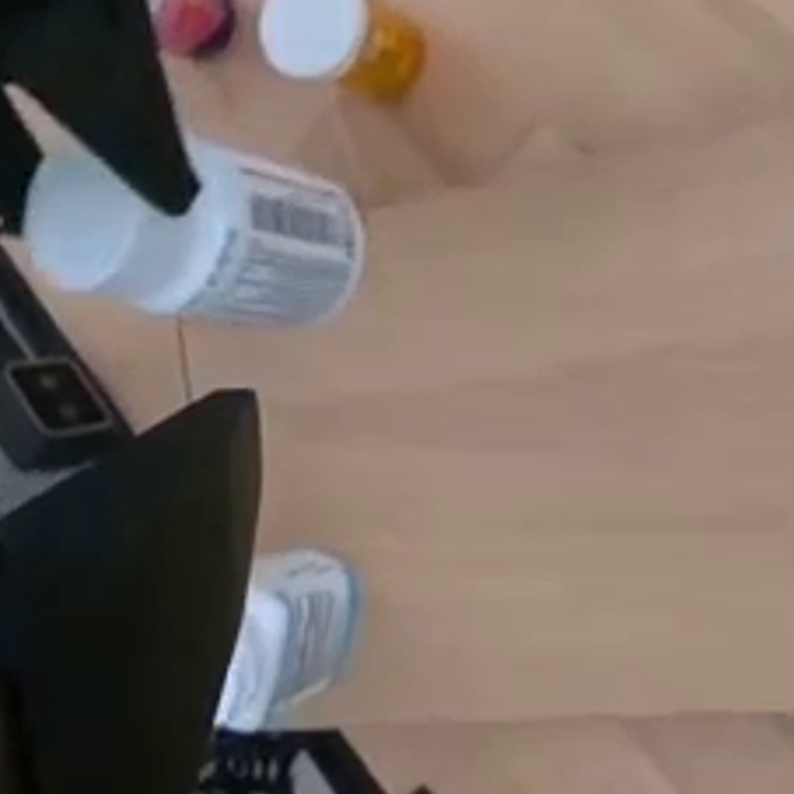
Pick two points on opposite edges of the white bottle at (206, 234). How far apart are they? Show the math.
Actual size: about 9.9 cm
Endpoints: (34, 188), (358, 275)
Size in the image = sqrt((358 - 34)^2 + (275 - 188)^2) = 335 px
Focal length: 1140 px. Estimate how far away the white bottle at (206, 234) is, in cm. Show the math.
Distance from the camera = focal length * actual size / size in the image = 1140 * 9.9 / 335 = 33.7 cm
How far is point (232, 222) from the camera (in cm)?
30.3
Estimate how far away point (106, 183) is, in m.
0.288
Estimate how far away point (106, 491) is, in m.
0.081
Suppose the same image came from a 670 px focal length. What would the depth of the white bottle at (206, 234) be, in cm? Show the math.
Distance from the camera = focal length * actual size / size in the image = 670 * 9.9 / 335 = 19.8 cm
